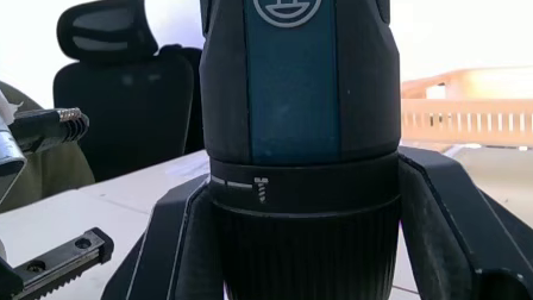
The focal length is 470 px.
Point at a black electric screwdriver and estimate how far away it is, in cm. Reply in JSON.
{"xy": [299, 72], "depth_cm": 7.6}
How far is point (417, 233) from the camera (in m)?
0.080
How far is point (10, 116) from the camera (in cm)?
11.9
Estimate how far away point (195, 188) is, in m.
0.088
